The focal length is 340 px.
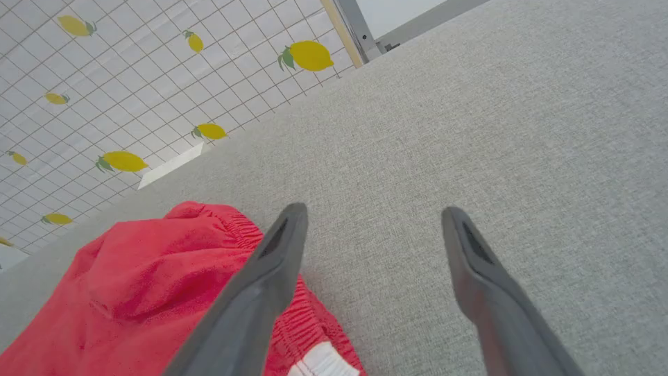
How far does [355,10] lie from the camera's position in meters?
0.915

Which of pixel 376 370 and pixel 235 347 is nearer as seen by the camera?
pixel 235 347

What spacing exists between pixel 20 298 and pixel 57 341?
0.238 metres

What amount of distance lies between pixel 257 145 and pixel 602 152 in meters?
0.286

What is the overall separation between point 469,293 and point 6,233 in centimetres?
145.2

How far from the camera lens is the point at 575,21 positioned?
24.9cm

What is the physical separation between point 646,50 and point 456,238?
0.230 m

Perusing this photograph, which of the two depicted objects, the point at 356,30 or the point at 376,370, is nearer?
the point at 376,370

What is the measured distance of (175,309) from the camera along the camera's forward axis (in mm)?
200

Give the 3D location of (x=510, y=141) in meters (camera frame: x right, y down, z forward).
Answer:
(0.110, -0.029, 0.204)

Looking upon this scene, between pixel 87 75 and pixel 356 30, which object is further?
pixel 356 30

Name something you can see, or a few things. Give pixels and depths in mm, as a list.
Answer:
- garment (126, 309): 198 mm

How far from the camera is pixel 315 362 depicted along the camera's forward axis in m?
0.145

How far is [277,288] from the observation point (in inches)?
3.28

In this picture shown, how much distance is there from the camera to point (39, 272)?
0.413 m

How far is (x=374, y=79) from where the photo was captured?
1.083ft

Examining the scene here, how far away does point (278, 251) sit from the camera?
3.46 inches

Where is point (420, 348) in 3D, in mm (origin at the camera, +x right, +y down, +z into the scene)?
(41, 75, 158)
